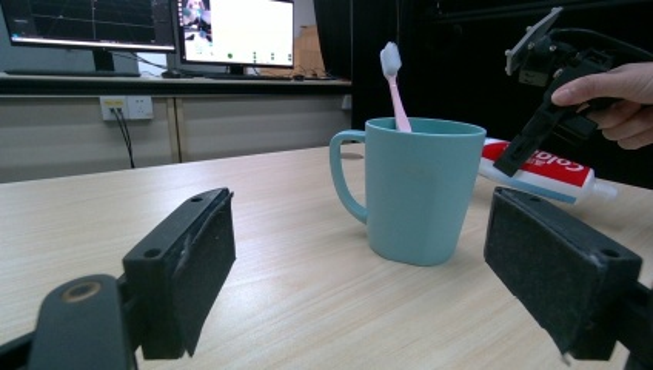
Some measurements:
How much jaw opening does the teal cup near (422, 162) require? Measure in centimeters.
11.1 centimeters
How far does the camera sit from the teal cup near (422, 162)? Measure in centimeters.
21.9 centimeters
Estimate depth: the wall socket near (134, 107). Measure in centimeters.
127.7 centimeters
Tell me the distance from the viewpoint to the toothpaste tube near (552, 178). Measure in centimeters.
32.1 centimeters
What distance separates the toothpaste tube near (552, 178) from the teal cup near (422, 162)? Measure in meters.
0.186 meters
